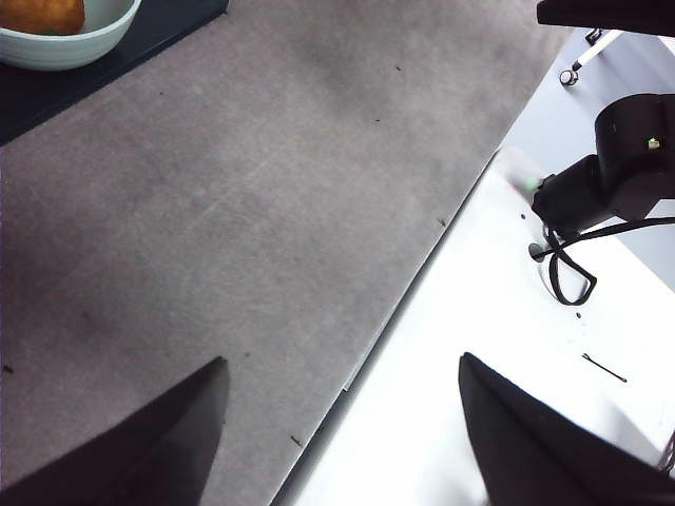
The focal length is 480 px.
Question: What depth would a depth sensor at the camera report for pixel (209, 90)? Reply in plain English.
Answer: Estimated at 0.352 meters.

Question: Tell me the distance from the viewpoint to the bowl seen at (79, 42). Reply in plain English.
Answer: About 0.265 meters from the camera.

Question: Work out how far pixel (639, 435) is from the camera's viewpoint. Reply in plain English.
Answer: 0.433 meters.

